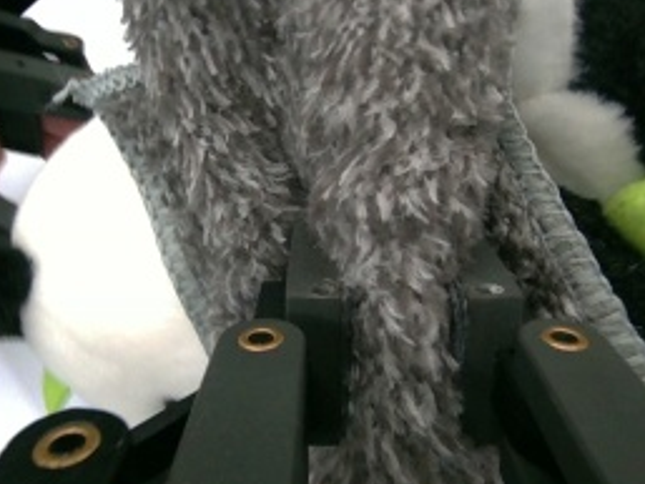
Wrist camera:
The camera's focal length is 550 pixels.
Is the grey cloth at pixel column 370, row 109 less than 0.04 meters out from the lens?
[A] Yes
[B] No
B
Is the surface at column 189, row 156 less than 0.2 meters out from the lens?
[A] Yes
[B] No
A
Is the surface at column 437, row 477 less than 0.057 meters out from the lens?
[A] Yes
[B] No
B
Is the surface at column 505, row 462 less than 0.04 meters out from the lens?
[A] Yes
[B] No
B
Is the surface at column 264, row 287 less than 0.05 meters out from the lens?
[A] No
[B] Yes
A
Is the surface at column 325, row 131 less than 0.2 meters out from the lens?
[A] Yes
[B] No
A
